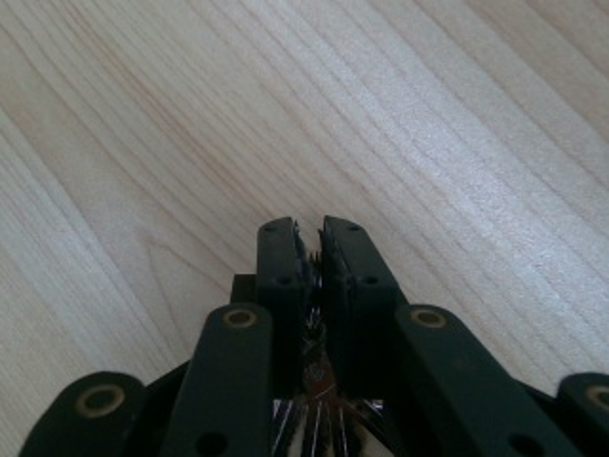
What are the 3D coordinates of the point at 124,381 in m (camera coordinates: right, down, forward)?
(-0.025, 0.021, 0.055)

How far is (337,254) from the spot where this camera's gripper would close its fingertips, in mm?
30

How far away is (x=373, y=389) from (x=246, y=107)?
0.083 metres

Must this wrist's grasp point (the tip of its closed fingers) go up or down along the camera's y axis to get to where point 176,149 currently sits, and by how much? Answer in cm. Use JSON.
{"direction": "up", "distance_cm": 3.0}

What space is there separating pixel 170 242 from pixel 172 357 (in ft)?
0.113

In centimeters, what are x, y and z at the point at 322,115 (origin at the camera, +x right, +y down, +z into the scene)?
(0.5, -3.2, 11.7)

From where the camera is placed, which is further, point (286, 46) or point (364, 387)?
point (286, 46)

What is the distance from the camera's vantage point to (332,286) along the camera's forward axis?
8.4cm

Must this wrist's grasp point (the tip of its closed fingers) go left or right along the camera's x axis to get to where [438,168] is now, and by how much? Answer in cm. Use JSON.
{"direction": "right", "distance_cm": 3.6}

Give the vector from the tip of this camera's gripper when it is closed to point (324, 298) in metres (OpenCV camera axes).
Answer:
(0.004, 0.008, -0.024)

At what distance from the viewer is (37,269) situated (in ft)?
0.414

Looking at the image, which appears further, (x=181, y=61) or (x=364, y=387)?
(x=181, y=61)

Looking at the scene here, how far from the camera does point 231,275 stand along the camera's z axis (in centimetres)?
12.0

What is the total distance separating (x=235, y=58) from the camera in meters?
0.120

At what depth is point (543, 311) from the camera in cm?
11.2

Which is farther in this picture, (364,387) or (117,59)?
(117,59)

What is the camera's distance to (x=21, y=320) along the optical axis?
12.7cm

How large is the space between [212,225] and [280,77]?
0.047 metres

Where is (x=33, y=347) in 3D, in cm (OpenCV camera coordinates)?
(-8.7, 3.8, 12.7)

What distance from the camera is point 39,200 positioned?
0.414 ft

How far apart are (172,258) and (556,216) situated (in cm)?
10.6

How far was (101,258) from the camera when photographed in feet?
0.407

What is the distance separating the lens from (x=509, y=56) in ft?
0.370

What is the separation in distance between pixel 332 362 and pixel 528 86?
8.8 centimetres
